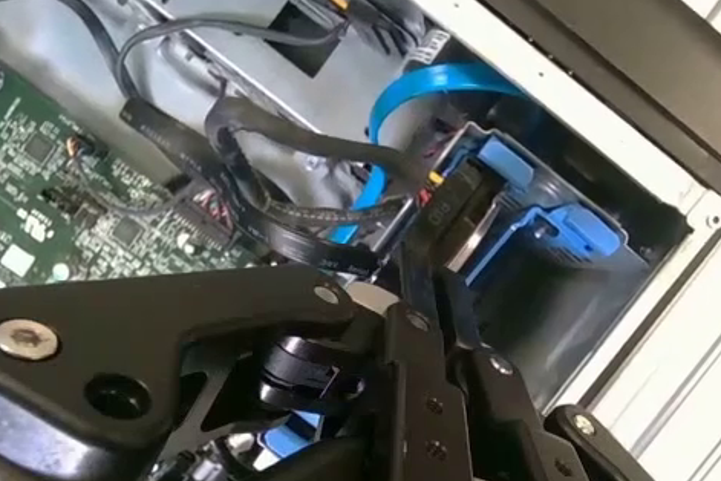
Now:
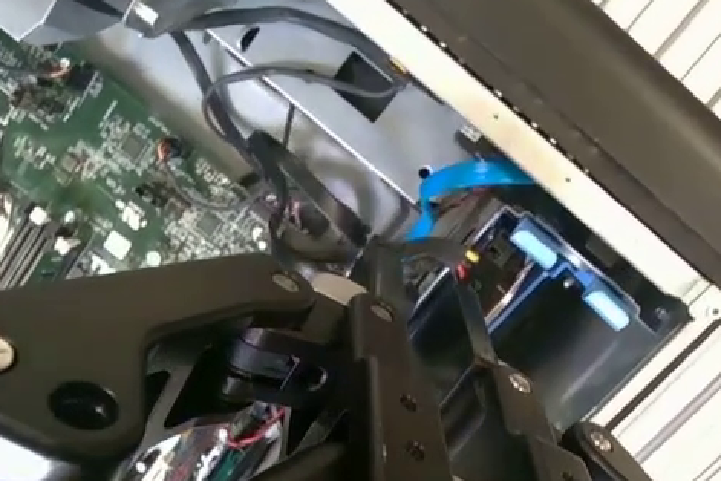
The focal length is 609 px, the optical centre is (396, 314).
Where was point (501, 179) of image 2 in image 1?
[466, 84]
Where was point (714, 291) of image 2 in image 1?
[712, 197]
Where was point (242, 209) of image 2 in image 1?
[166, 212]
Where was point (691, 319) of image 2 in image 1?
[689, 231]
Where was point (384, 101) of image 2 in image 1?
[325, 52]
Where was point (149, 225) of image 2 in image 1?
[56, 236]
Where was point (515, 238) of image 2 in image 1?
[485, 153]
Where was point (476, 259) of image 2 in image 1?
[441, 181]
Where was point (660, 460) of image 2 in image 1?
hidden
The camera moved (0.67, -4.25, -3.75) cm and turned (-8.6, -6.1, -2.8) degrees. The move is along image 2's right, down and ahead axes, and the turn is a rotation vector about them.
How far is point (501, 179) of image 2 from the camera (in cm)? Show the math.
Same point in image 1: (466, 84)
Lens distortion: small
With the camera's turn undone = (466, 84) rotated by (8.6, 6.1, 2.8) degrees = (555, -28)
Parallax in y = -28 - 179 = -207 px
Pixels from centre = -28 - 314 = -342 px
Depth = (focal length * move down - pixels from centre * move ahead) / parallax = (609 * (-4.25) - (-342) * (-3.75)) / (-207) = (-2588.25 - 1282.5) / (-207) = -3870.75 / (-207) = 18.7 cm
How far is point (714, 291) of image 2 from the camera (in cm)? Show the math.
Same point in image 1: (712, 197)
Lens distortion: small
With the camera's turn undone = (712, 197) rotated by (8.6, 6.1, 2.8) degrees = (824, 106)
Parallax in y = 106 - 291 = -185 px
Pixels from centre = 106 - 314 = -208 px
Depth = (focal length * move down - pixels from centre * move ahead) / parallax = (609 * (-4.25) - (-208) * (-3.75)) / (-185) = (-2588.25 - 780) / (-185) = -3368.25 / (-185) = 18.2 cm
